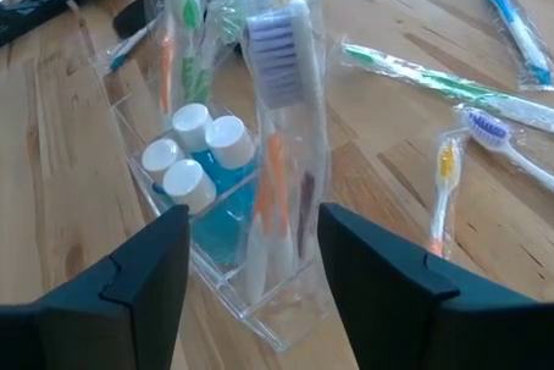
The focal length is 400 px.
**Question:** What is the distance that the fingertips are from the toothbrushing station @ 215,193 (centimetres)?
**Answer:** 10.1 centimetres.

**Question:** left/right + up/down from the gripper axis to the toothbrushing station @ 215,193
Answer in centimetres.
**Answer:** Left 1.4 centimetres / down 3.9 centimetres.

